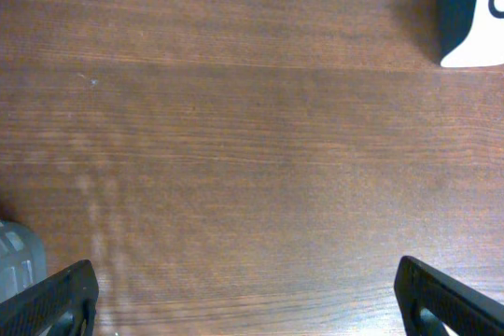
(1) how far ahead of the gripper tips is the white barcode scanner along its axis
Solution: 24.7 cm
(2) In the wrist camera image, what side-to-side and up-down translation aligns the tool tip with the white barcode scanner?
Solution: 23.5 cm to the right / 6.6 cm up
